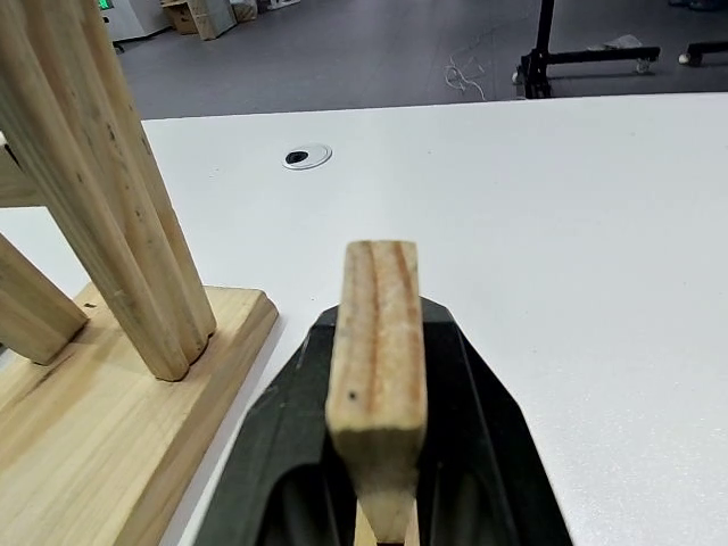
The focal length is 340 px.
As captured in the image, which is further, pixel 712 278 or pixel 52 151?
pixel 712 278

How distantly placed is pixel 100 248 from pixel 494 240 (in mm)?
217

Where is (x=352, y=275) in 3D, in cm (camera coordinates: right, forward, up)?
(-0.5, 6.8, 0.3)

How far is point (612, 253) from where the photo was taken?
22.0 centimetres

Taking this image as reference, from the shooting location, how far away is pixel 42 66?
96mm

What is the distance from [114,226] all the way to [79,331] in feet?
0.418

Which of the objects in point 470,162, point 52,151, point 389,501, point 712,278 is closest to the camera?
point 389,501

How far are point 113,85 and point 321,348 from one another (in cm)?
12.7

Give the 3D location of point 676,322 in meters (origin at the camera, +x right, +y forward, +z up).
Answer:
(0.161, 0.185, -0.018)

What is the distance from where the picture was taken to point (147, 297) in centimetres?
15.0

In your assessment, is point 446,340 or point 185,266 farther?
point 185,266

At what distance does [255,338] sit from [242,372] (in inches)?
0.80

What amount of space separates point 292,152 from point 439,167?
15.6cm

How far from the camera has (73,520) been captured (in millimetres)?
138

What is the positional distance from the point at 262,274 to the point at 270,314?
0.154 ft

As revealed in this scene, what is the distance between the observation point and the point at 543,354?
184mm

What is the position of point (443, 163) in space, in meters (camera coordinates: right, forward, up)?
(0.059, 0.309, 0.113)

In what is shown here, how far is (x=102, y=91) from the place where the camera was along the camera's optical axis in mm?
115

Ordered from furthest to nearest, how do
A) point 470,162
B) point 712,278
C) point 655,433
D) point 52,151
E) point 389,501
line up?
point 470,162 → point 712,278 → point 655,433 → point 52,151 → point 389,501

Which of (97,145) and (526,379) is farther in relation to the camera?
(526,379)

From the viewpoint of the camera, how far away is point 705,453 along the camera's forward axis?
14.5cm

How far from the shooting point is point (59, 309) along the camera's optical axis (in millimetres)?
204

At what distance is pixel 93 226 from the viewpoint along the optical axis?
0.122m
